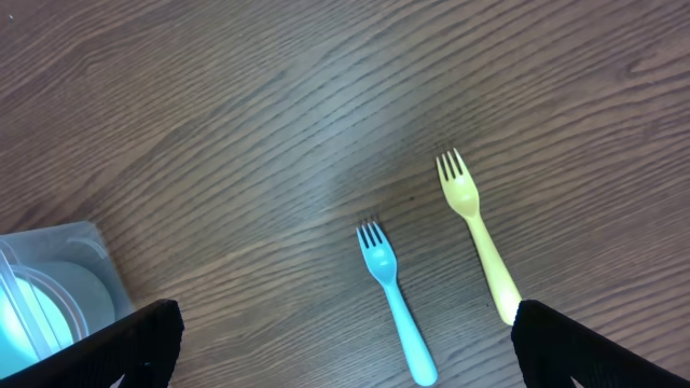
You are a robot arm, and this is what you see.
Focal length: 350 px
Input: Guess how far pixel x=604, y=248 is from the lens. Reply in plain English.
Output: 28.6 cm or so.
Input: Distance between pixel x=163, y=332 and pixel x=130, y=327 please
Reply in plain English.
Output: Just about 1.3 cm.
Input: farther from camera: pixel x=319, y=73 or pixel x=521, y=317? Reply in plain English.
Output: The farther one is pixel x=319, y=73.
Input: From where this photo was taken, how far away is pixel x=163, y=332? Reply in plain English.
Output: I'd say 8.8 cm.
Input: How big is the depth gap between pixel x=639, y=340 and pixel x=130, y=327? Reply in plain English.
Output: That's about 21.8 cm.
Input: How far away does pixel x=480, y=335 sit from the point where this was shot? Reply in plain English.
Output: Estimated at 30.5 cm.
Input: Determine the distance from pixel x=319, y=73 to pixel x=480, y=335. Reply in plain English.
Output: Looks like 26.3 cm.
